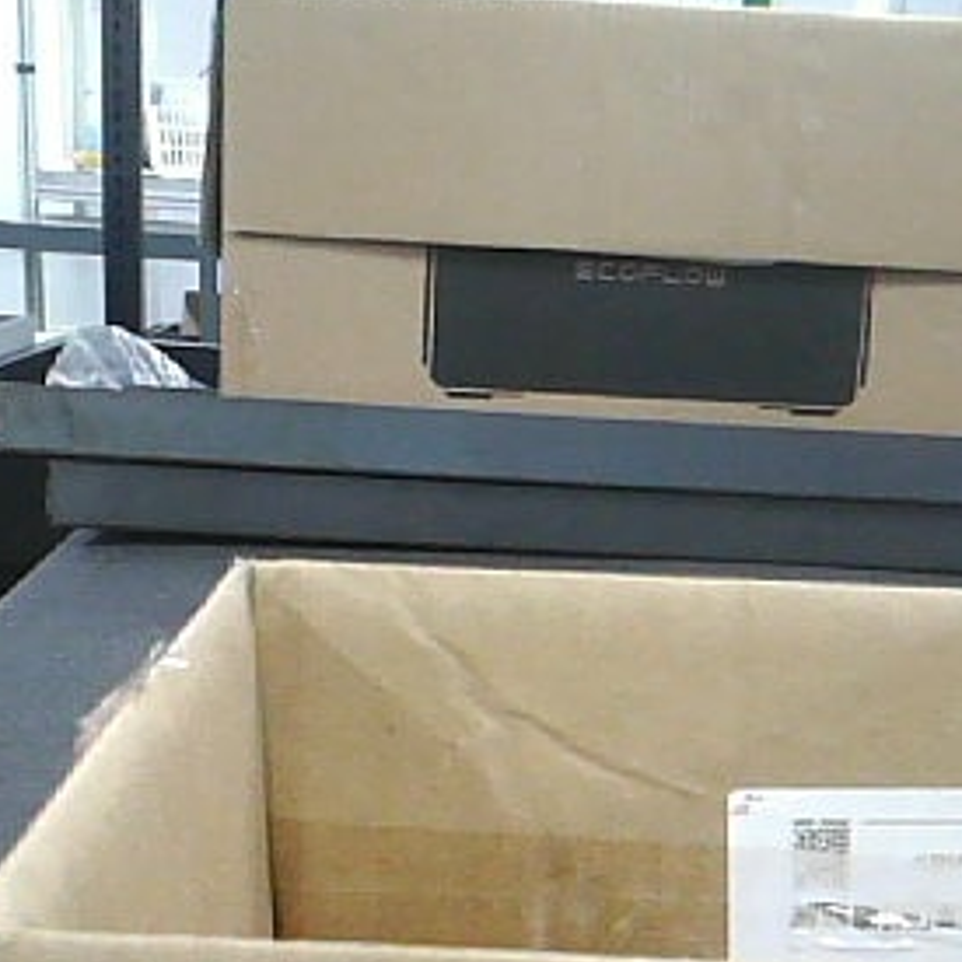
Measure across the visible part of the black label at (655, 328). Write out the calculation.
Actual span ≈ 24.8 cm
Endpoints: (428, 316), (861, 340)
Span in pixels = √((861 − 428)² + (340 − 316)²) = 434 px
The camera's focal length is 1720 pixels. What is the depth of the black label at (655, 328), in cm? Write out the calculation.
Depth = focal length × actual span / span in pixels = 1720 × 24.8 / 434 = 98.3 cm
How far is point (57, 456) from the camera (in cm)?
91.5
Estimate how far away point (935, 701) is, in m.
0.35
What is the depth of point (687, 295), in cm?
97.0
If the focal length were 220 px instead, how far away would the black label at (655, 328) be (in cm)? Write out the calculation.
Depth = focal length × actual span / span in pixels = 220 × 24.8 / 434 = 12.6 cm
